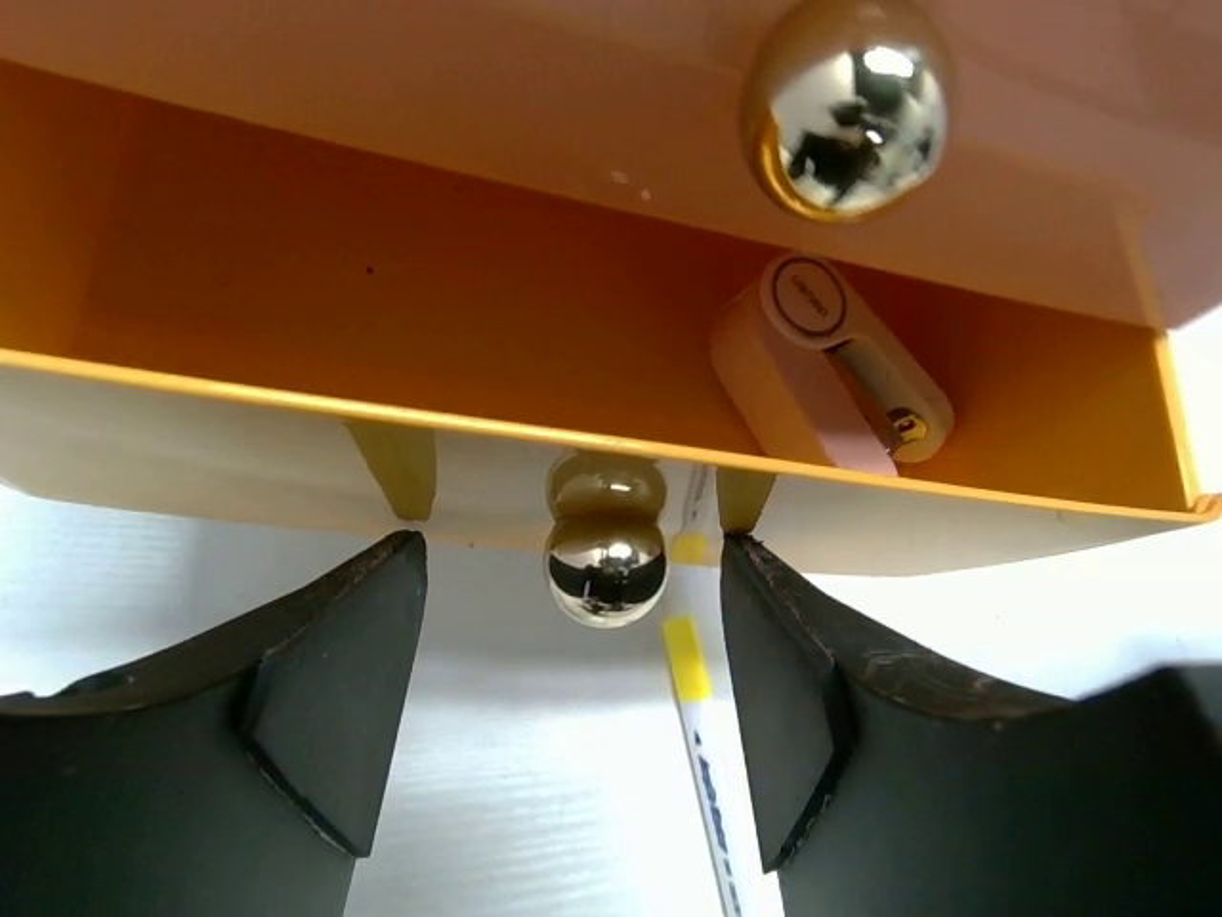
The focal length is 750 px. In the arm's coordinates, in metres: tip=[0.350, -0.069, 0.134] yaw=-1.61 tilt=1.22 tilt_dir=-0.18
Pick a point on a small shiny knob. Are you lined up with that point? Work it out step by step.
Small shiny knob: at (846, 94)
Where the gripper would land if lowered straight down: (569, 549)
Error right in the image ≈ 0.001 m
Error up in the image ≈ 0.032 m
Image right, in the arm's axes = (cos(yaw), sin(yaw)) = (cos(-1.61), sin(-1.61)) = (-0.039, -0.999)
Image up, in the arm's axes = (-sin(yaw), cos(yaw)) = (0.999, -0.039)
Move = error right × image right + error up × image up = 0.001 × (-0.039, -0.999) + 0.032 × (0.999, -0.039) = (0.032, -0.002) m
Target = tip + move = (0.350, -0.069) + (0.032, -0.002) = (0.382, -0.071) m
Distance to move = √(0.032² + (-0.002)²) = 0.032 m
Lined up (within 0.02 m)? 0.032 ≥ 0.02, so no
